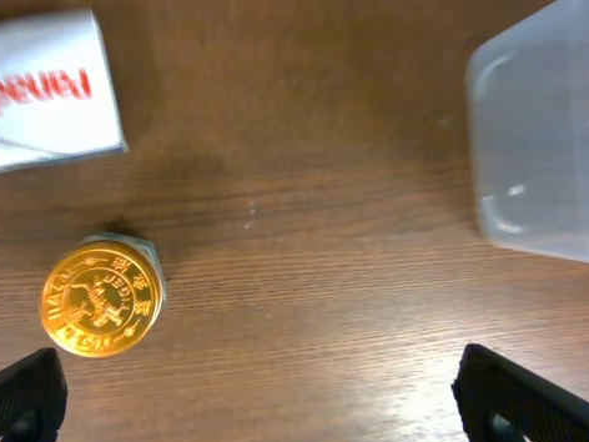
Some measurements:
For the fingers to line up with the small gold-lidded jar, the hand should shift 5.4 cm left.
